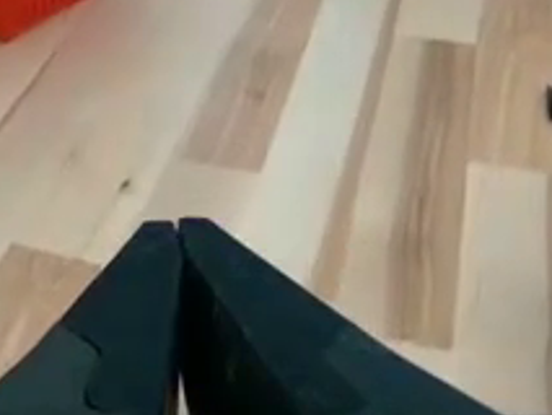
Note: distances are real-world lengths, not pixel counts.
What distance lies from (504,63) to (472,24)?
4.1cm

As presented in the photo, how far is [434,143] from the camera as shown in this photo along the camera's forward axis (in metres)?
0.419

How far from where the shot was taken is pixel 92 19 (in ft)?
1.594

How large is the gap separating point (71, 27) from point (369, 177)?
20.3cm

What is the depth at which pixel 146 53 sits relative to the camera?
0.463m

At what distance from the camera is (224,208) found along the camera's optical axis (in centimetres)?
37.7

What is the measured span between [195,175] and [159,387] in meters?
0.329

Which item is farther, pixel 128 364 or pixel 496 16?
pixel 496 16

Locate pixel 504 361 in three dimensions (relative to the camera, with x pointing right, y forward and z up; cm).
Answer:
(7.9, 33.0, -5.4)

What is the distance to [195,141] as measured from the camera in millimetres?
409

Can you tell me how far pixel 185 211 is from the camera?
374 millimetres

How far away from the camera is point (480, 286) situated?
0.355 m

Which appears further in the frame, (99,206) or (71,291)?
(99,206)

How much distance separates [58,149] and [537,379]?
0.225m

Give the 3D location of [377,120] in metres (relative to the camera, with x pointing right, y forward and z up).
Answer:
(0.048, 0.430, 0.044)

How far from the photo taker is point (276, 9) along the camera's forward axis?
1.658ft

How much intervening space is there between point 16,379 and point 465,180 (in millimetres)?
353

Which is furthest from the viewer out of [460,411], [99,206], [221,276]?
[99,206]

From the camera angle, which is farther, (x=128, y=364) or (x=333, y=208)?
(x=333, y=208)

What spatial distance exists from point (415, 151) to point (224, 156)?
0.293ft

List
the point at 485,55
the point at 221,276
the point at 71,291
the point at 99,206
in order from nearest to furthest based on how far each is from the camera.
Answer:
the point at 221,276, the point at 71,291, the point at 99,206, the point at 485,55

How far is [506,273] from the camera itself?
362 mm

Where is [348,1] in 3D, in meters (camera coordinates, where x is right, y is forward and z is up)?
(0.043, 0.514, 0.125)
